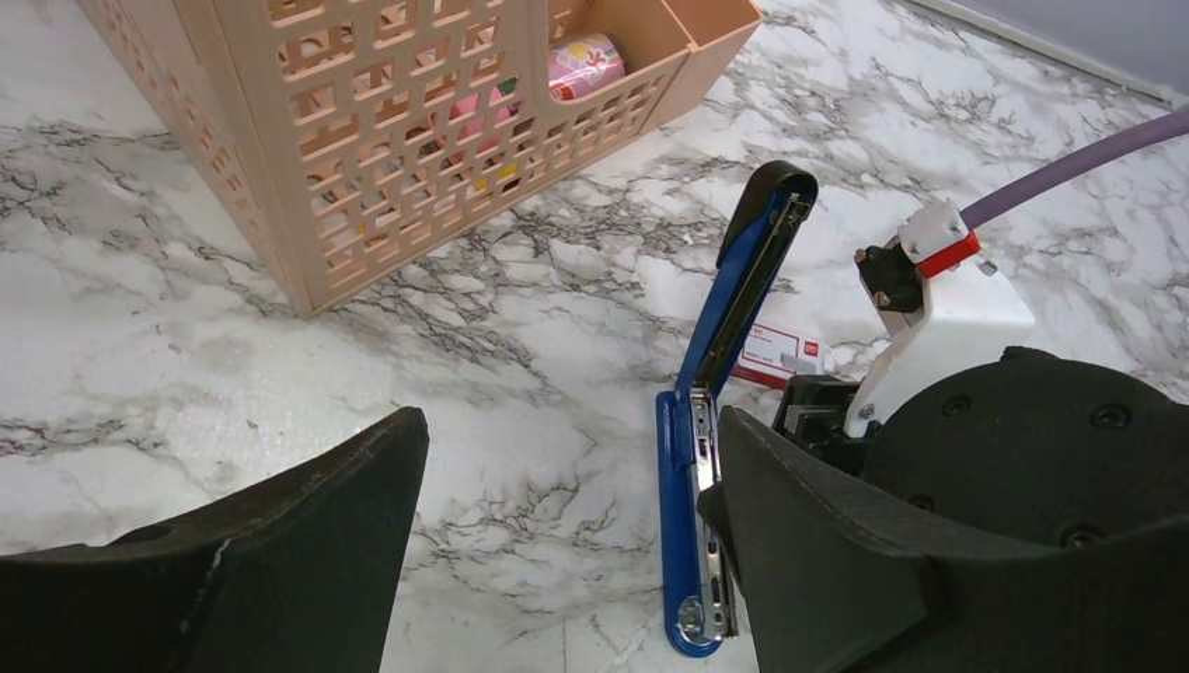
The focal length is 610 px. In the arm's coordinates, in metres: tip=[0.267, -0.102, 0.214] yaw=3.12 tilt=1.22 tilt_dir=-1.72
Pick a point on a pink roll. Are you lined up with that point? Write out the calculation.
Pink roll: at (588, 66)
Where the gripper would land, going straight down: (464, 491)
Gap right in the picture: about 0.051 m
Gap up in the picture: about 0.251 m
Picture right, in the arm's axes = (cos(yaw), sin(yaw)) = (cos(3.12), sin(3.12)) = (-1.000, 0.022)
Picture up, in the arm's axes = (-sin(yaw), cos(yaw)) = (-0.022, -1.000)
Move = gap right * picture right + gap up * picture up = 0.051 * (-1.000, 0.022) + 0.251 * (-0.022, -1.000) = (-0.057, -0.250) m
New position = tip + move = (0.267, -0.102) + (-0.057, -0.250) = (0.210, -0.352) m
Length of the move = sqrt((-0.057)^2 + (-0.250)^2) = 0.256 m
Lined up (within 0.02 m)? 0.256 >= 0.02, so no
